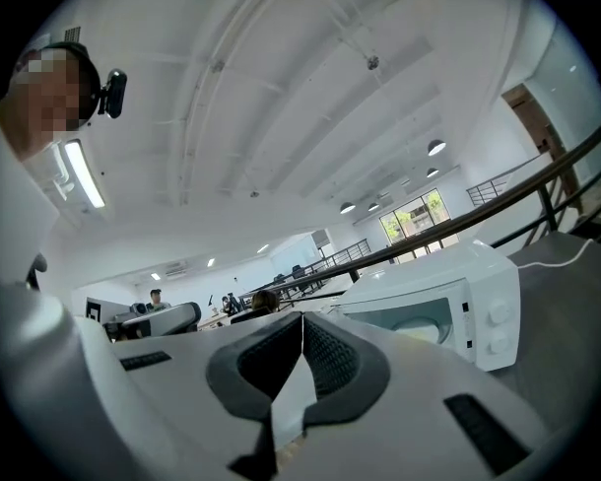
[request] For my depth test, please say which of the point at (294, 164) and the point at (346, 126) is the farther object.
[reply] point at (294, 164)
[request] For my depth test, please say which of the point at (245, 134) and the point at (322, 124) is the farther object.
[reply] point at (322, 124)
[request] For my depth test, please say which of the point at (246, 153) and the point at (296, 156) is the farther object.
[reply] point at (296, 156)
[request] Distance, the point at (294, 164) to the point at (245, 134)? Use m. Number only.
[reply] 1.67
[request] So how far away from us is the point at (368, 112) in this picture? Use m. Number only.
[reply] 2.77
